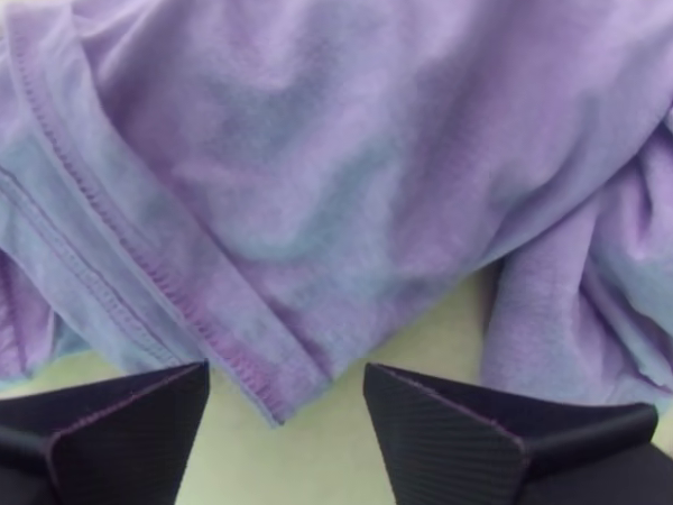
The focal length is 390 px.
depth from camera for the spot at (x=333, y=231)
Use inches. Approximately 3.9 inches.
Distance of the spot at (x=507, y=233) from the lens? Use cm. I'd estimate 10.4 centimetres.
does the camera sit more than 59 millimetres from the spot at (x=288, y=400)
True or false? true
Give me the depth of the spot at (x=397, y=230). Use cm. About 9.6 centimetres.
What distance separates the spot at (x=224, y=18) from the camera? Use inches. Looks like 3.3 inches.
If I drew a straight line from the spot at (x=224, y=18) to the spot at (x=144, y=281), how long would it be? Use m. I get 0.074 metres.
